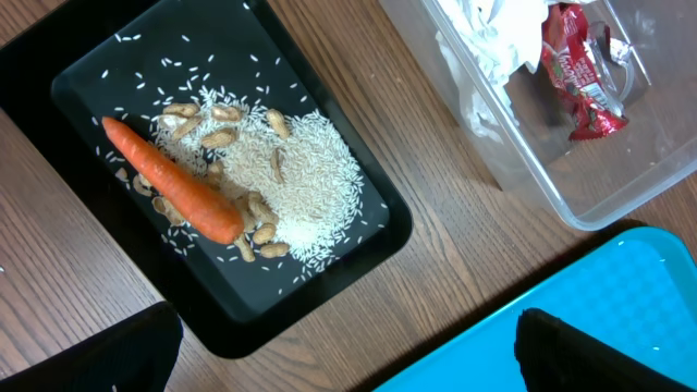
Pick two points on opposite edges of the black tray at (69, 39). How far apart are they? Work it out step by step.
Physical size ≈ 19.2 cm
Edges: (100, 219), (312, 69)
Size in pixels = sqrt((312 - 100)^2 + (219 - 69)^2) = 260 px
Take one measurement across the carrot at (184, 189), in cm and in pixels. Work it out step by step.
Physical size ≈ 13.8 cm
Edges: (103, 117), (237, 237)
Size in pixels = sqrt((237 - 103)^2 + (237 - 117)^2) = 180 px
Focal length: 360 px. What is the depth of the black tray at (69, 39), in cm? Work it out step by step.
Distance from the camera = focal length * physical size / size in pixels = 360 * 19.2 / 260 = 26.6 cm
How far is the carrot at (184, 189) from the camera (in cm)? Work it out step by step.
Distance from the camera = focal length * physical size / size in pixels = 360 * 13.8 / 180 = 27.6 cm
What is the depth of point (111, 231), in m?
0.254
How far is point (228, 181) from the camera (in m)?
0.286
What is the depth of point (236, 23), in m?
0.275
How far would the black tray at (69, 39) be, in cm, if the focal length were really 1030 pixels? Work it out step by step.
Distance from the camera = focal length * physical size / size in pixels = 1030 * 19.2 / 260 = 76.1 cm
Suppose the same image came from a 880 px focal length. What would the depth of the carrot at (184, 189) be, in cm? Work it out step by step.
Distance from the camera = focal length * physical size / size in pixels = 880 * 13.8 / 180 = 67.5 cm
